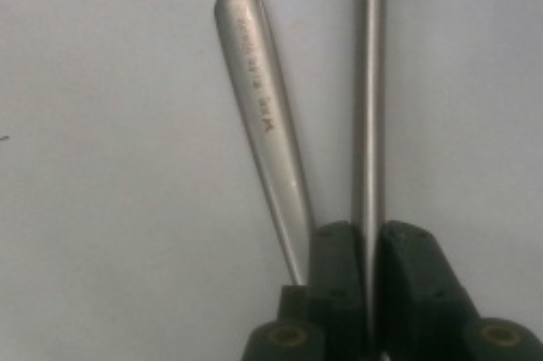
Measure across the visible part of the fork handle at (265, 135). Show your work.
True span ≈ 1.2 cm
Edge pixels: (249, 140), (293, 129)
Apparent span = √((293 − 249)² + (140 − 129)²) = 45 px
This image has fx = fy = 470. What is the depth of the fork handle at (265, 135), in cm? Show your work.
Depth = focal length × true span ÷ apparent span = 470 × 1.2 ÷ 45 = 12.5 cm
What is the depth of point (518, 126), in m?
0.12
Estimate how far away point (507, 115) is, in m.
0.12
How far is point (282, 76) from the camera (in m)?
0.12
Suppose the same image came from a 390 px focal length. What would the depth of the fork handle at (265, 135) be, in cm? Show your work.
Depth = focal length × true span ÷ apparent span = 390 × 1.2 ÷ 45 = 10.4 cm
